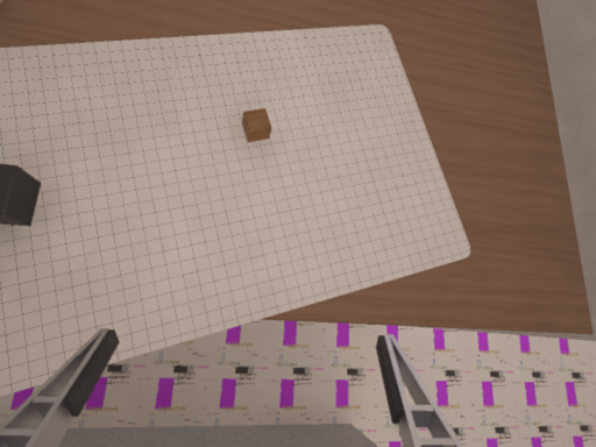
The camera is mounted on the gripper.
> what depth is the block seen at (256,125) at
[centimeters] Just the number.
34.4
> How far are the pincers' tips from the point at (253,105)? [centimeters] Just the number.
30.7
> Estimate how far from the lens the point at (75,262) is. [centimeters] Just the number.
29.9
